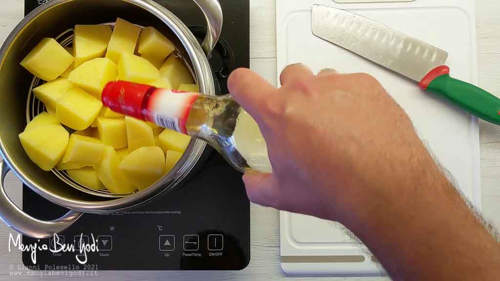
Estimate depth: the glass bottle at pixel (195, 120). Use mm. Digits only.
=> 453
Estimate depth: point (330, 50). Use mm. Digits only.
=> 616
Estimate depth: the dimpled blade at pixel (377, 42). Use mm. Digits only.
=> 601
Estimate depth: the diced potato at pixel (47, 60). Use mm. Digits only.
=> 568
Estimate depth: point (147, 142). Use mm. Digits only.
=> 560
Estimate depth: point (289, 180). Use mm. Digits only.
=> 409
